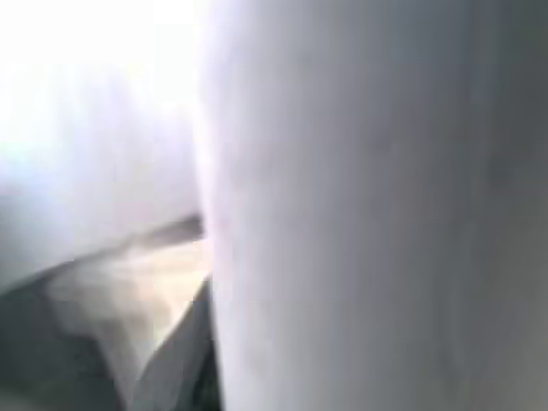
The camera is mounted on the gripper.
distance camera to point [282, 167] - 75 millimeters
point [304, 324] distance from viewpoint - 76 millimeters
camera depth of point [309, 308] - 75 millimeters
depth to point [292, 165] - 74 millimeters
